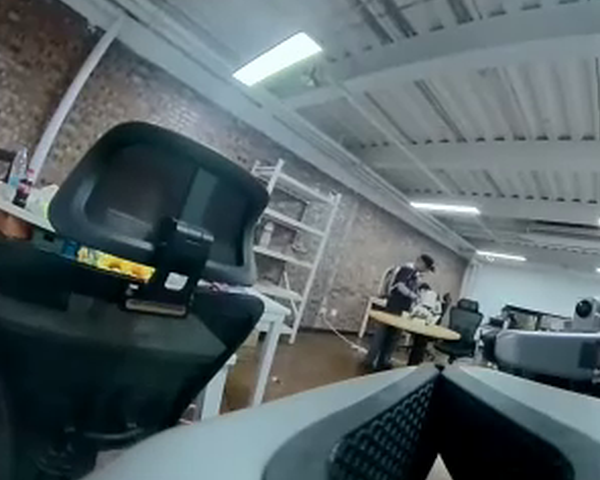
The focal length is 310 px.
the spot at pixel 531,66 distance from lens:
1.69 m.
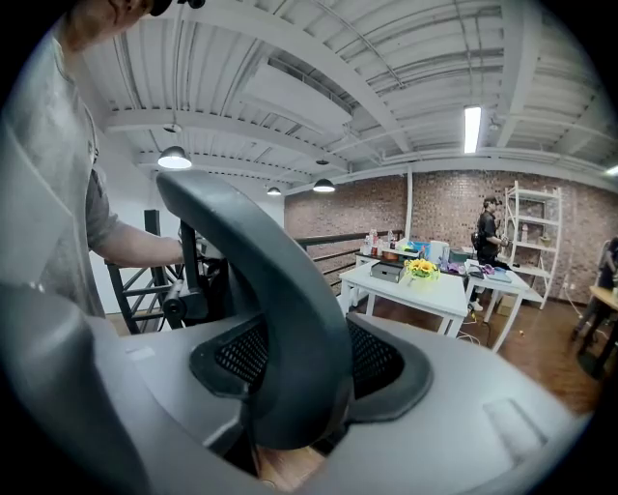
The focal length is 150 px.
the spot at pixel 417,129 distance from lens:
1.95 m.
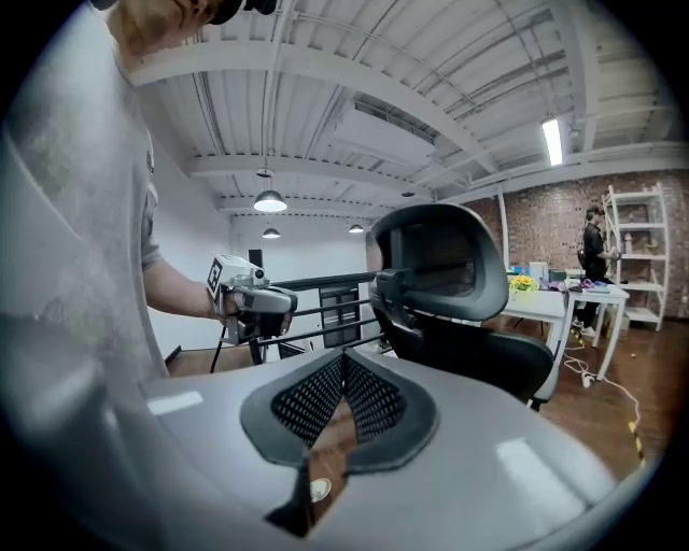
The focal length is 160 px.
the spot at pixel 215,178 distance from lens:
2.60 m.
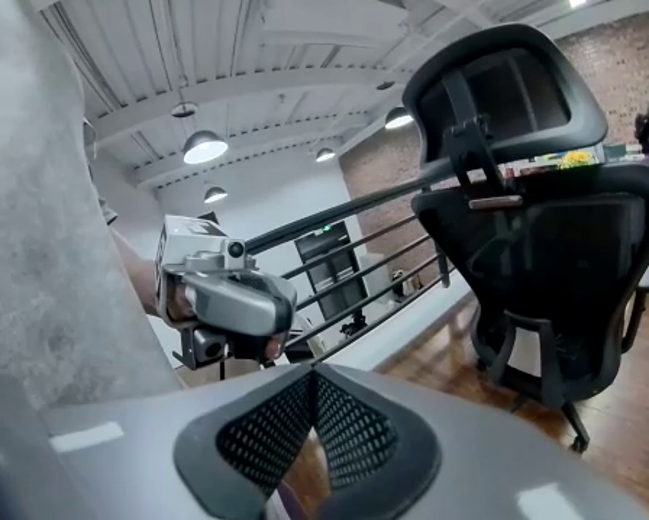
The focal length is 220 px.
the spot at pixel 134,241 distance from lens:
2.87 m.
